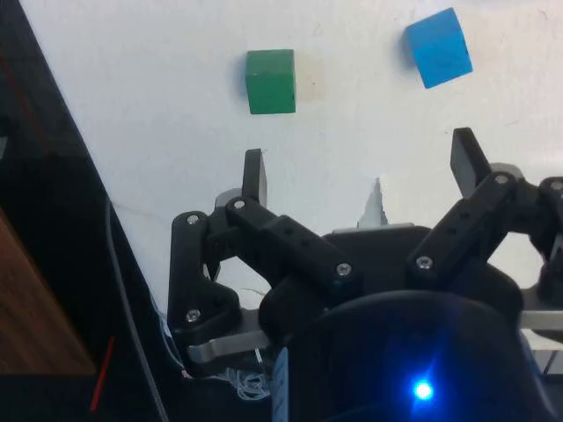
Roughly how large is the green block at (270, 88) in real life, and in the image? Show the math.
True size ≈ 6.7 cm
Opposite edges: (269, 50), (271, 113)
Apparent size = √((271 - 269)² + (113 - 50)²) = 63 px
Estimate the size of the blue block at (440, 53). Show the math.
True size ≈ 6.5 cm
Opposite edges: (428, 18), (450, 78)
Apparent size = √((450 - 428)² + (78 - 18)²) = 64 px
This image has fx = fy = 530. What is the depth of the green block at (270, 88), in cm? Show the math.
Distance from the camera = focal length × true size / apparent size = 530 × 6.7 / 63 = 56.4 cm
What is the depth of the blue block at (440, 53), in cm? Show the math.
Distance from the camera = focal length × true size / apparent size = 530 × 6.5 / 64 = 53.8 cm
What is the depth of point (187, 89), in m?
0.619
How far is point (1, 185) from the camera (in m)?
1.735
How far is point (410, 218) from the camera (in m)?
0.751
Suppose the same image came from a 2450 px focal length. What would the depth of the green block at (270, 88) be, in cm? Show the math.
Distance from the camera = focal length × true size / apparent size = 2450 × 6.7 / 63 = 260.6 cm
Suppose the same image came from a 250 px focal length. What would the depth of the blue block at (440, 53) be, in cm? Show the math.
Distance from the camera = focal length × true size / apparent size = 250 × 6.5 / 64 = 25.4 cm
